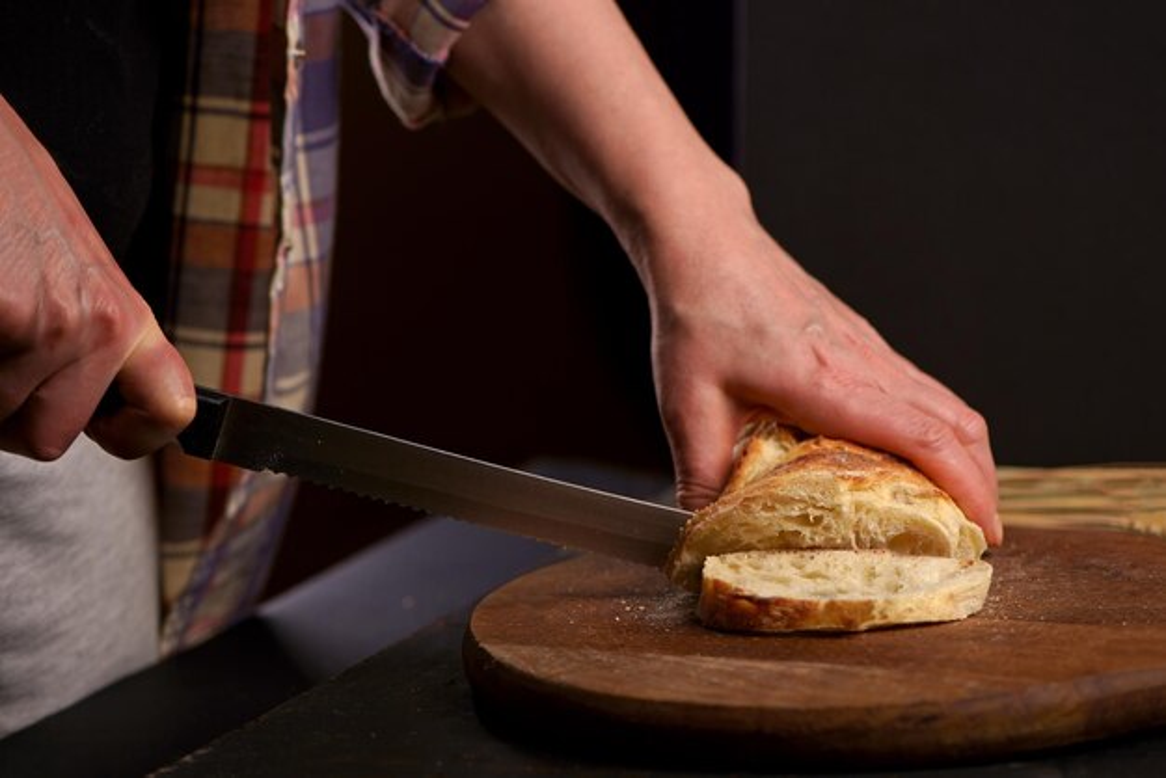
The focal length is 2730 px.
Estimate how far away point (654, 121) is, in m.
1.315
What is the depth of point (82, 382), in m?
1.038
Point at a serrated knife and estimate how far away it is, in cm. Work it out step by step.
Pixel: (429, 477)
Opposite edges: (194, 421), (675, 540)
Span in the image = sqrt((675 - 194)^2 + (540 - 421)^2) = 496 px
True span: about 21.0 cm
Distance = focal length * true span / span in the image = 2730 * 21.0 / 496 = 115.6 cm
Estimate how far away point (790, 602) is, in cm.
107.2
